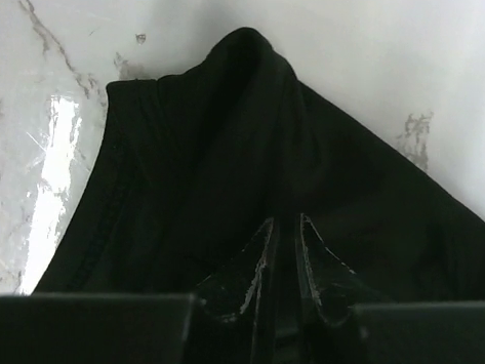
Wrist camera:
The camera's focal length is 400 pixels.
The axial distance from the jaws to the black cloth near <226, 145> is 1.5 cm.
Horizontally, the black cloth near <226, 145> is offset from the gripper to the left.
